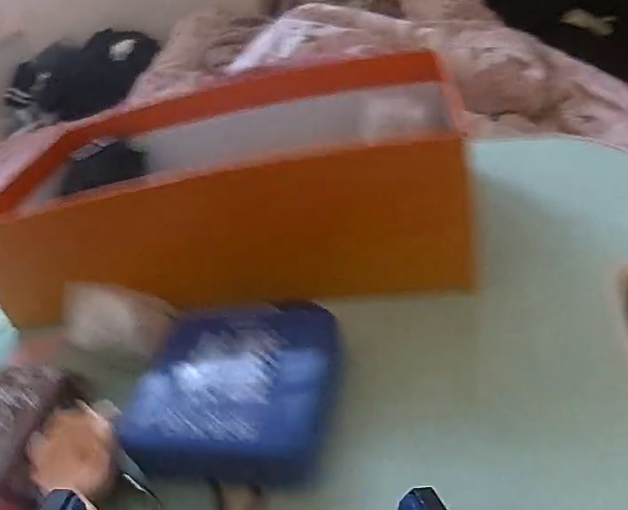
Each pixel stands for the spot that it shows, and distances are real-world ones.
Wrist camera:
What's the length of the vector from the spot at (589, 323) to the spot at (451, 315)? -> Roughly 62 millimeters.
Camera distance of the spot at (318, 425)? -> Roughly 166 millimeters.
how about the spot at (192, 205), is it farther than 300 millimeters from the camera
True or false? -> False.
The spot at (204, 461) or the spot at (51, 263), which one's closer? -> The spot at (204, 461).
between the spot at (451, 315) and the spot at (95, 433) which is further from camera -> The spot at (451, 315).
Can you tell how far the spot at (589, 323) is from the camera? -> Roughly 212 millimeters.
